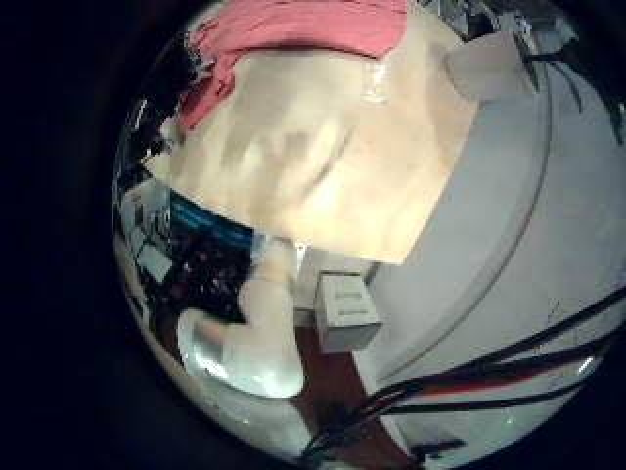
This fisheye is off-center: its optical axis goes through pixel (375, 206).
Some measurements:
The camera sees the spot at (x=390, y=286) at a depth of 40.4 inches.
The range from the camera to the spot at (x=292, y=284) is 8.7 inches.
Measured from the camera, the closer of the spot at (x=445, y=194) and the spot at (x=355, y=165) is the spot at (x=355, y=165).
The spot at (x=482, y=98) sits 11.3 inches from the camera.
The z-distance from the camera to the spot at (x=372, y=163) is 11.9 inches.
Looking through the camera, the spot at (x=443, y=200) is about 34.5 inches away.
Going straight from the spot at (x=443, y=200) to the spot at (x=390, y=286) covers 28.9 inches.
